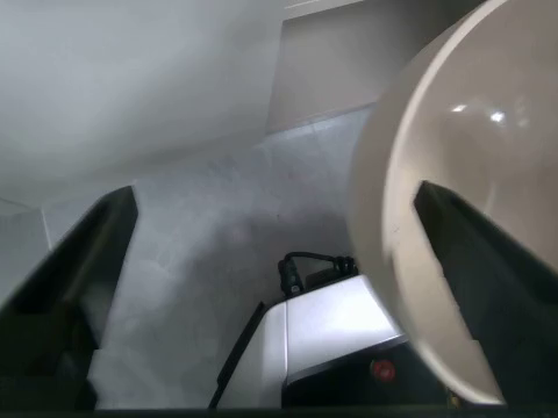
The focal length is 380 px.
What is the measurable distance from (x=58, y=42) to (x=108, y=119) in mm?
134

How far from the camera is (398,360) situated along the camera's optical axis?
47.7cm

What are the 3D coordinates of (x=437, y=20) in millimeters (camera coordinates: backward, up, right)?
(-669, 325, 271)

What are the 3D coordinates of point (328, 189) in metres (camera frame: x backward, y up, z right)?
(-0.750, 0.037, 0.095)

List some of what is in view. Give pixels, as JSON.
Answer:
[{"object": "cream bowl", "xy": [530, 116]}]

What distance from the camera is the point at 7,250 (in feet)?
1.769

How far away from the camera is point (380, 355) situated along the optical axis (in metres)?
0.477

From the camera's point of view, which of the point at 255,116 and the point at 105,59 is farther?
the point at 255,116

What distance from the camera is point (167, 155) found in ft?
1.801

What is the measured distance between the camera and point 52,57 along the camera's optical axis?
271 millimetres

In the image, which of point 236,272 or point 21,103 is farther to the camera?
point 236,272

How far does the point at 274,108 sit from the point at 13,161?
38.3cm

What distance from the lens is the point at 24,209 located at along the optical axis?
1.872ft

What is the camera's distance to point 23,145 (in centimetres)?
37.8

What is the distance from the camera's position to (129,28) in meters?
0.272

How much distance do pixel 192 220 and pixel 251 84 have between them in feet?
1.159

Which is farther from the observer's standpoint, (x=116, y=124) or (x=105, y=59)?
(x=116, y=124)

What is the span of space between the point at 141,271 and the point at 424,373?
1.616 feet
